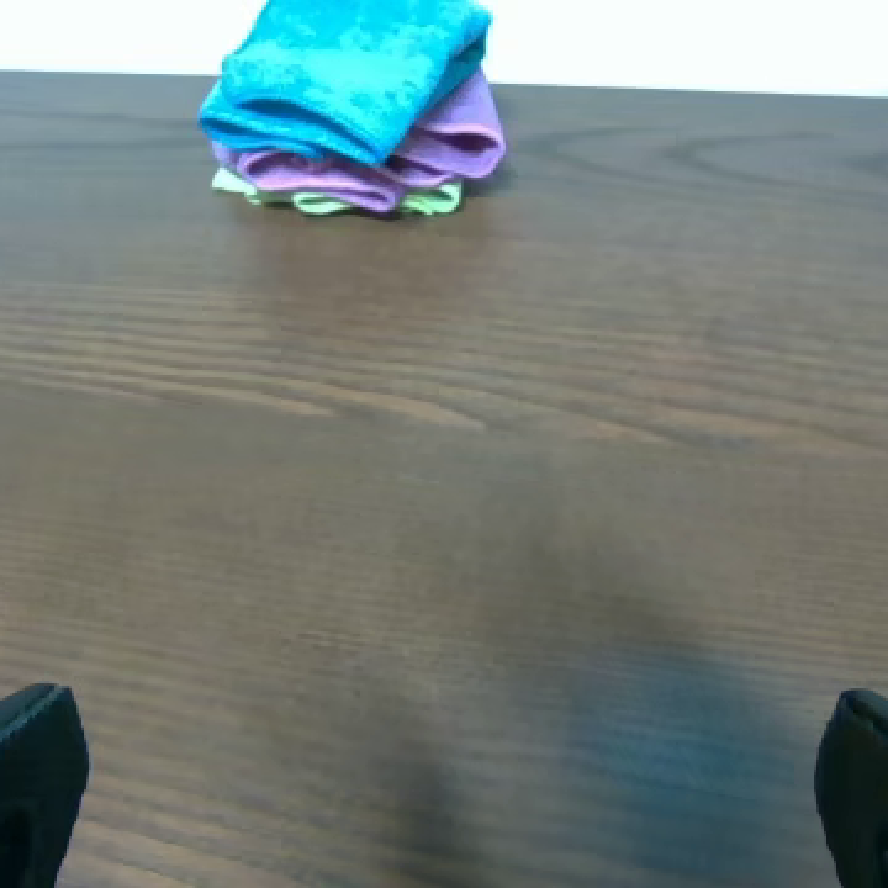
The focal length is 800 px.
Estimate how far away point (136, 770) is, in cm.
22.8
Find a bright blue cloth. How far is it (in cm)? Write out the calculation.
Pixel: (344, 65)
Opposite edges: (218, 82), (460, 82)
Apparent size = 460 − 218 = 242 px
Physical size ≈ 12.2 cm
Distance from the camera = focal length × physical size / apparent size = 800 × 12.2 / 242 = 40.3 cm
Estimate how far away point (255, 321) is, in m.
0.376
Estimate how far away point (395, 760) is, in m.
0.228
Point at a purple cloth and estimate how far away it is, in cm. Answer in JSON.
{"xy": [452, 149], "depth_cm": 42.5}
